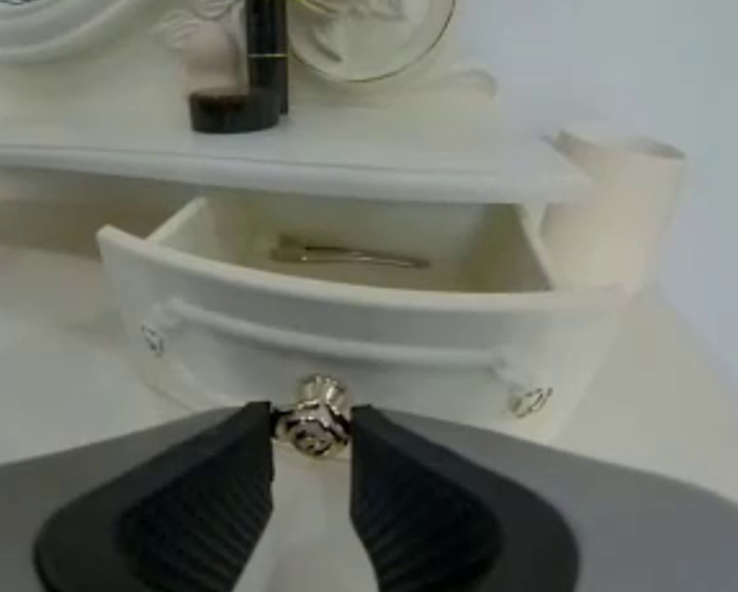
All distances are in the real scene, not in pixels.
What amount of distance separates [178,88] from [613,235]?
12.06 inches

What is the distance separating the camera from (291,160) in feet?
0.468

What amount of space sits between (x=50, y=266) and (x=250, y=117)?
0.606 ft

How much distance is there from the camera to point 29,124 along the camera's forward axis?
200 millimetres

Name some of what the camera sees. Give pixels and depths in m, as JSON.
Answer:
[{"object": "dark bottle", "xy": [266, 45], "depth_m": 0.190}]

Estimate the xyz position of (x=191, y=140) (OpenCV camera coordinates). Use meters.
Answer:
(-0.086, -0.074, 0.164)

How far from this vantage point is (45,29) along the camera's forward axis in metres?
0.192

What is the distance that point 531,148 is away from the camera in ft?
0.615

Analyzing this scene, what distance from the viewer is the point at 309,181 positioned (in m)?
0.141

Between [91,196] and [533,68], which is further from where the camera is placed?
[91,196]

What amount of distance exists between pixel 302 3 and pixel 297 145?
0.114m

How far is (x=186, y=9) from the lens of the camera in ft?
0.665

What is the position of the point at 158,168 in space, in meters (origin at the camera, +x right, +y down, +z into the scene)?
(-0.091, -0.054, 0.145)

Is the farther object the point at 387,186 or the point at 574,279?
the point at 574,279

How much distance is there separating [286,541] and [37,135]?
0.253 m

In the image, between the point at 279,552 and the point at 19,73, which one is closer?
the point at 279,552

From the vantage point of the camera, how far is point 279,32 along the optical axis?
0.188 metres

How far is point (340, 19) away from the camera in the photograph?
208 millimetres
